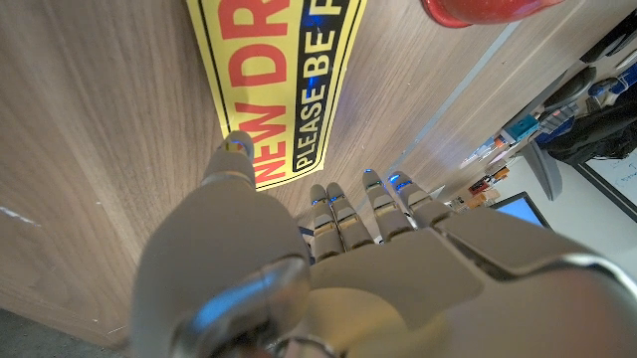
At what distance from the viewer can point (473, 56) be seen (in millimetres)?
231

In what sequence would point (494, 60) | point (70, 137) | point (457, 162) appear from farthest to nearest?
point (457, 162), point (494, 60), point (70, 137)

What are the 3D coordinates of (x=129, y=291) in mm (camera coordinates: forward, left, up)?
(298, 257, -127)

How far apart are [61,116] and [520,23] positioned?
37.6 cm

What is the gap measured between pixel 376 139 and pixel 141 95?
0.228 metres

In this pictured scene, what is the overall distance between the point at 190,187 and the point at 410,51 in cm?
22.2

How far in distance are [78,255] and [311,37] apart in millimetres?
267

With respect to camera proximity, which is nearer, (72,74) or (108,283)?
(72,74)

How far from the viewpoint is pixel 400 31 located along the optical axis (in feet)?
0.555

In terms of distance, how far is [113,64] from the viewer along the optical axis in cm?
11.0

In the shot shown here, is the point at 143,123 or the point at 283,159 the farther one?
the point at 283,159

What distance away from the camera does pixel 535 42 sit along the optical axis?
10.39 inches

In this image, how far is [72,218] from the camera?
6.65 inches

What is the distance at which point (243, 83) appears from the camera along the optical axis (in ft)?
0.474

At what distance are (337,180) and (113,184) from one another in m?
0.234

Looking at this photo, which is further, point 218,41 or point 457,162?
point 457,162

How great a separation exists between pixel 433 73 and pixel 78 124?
28.1 cm

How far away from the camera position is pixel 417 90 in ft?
0.771

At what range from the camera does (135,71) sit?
0.382ft

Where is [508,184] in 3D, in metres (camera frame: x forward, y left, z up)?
(1.727, -1.478, 0.040)

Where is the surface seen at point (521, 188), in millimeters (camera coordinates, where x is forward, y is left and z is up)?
(1711, -1565, 11)

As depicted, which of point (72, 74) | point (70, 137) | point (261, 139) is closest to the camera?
point (72, 74)

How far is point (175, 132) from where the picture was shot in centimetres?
15.2
